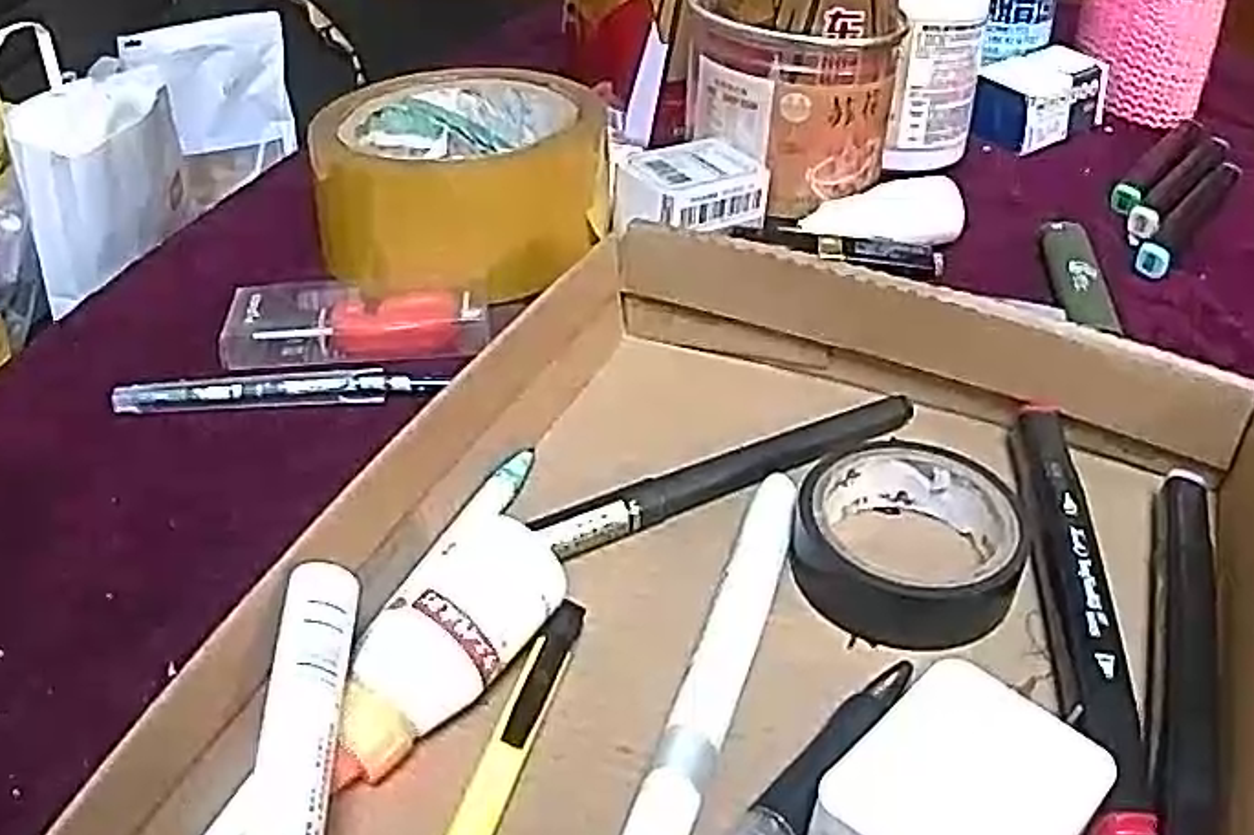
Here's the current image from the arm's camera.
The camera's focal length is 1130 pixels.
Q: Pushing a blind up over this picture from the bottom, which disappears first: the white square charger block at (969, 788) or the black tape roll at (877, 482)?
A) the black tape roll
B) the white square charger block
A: B
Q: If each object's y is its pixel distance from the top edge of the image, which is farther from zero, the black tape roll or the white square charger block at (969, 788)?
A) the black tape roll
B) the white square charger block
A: B
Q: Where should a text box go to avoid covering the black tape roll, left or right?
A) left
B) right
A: A
